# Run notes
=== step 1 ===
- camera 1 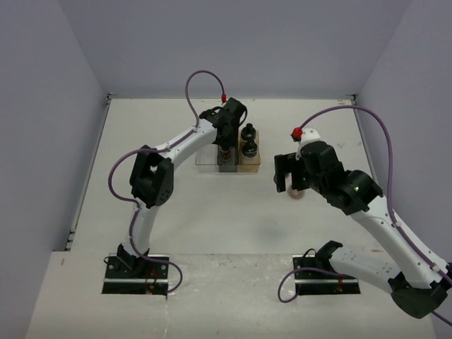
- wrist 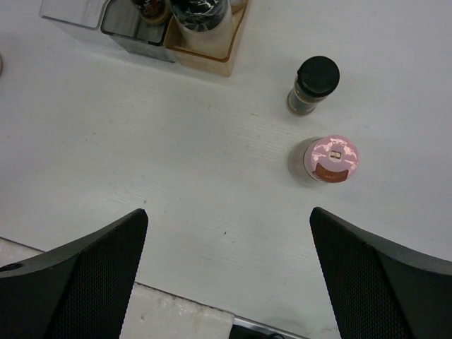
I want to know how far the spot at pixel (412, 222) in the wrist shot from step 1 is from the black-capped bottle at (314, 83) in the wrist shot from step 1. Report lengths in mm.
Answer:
239 mm
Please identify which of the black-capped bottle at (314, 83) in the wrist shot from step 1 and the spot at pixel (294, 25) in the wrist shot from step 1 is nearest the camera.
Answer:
the black-capped bottle at (314, 83) in the wrist shot from step 1
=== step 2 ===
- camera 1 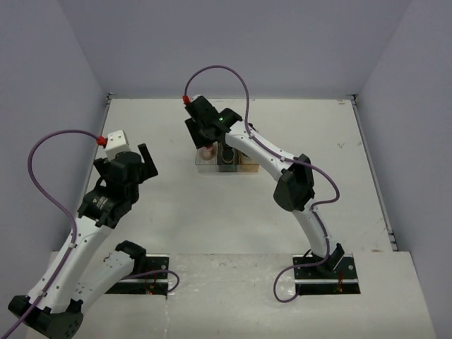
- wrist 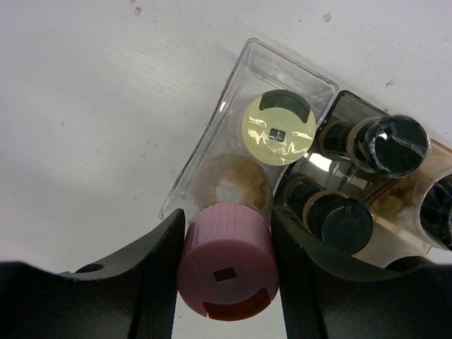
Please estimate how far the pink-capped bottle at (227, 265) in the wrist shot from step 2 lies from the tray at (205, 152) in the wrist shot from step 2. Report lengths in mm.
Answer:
179 mm
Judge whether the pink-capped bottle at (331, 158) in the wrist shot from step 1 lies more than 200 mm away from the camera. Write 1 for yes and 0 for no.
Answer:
1
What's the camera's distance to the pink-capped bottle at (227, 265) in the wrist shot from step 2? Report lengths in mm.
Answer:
113 mm
